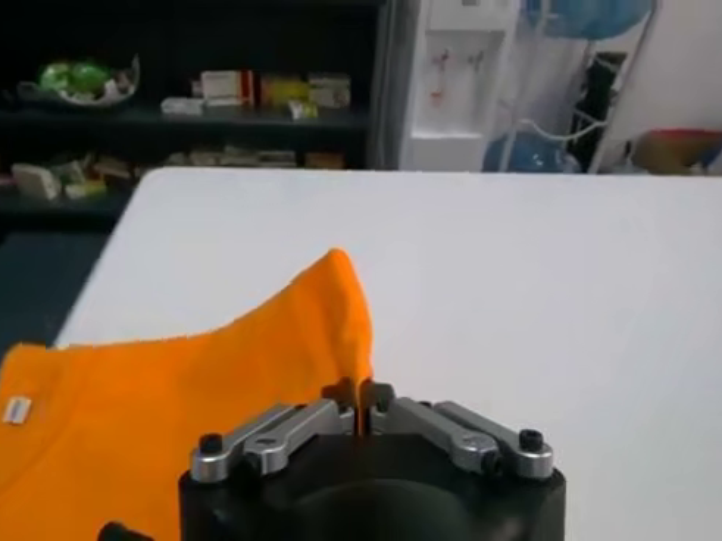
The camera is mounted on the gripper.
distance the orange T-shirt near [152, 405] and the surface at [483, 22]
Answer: ~143.6 centimetres.
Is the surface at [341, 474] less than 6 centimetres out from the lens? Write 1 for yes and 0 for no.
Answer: 0
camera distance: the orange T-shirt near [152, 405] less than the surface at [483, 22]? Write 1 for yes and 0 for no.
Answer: 1
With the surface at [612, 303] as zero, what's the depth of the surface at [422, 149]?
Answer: ~117.5 centimetres.
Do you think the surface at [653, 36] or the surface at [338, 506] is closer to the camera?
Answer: The surface at [338, 506].
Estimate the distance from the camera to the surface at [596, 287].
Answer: ~48.0 centimetres.
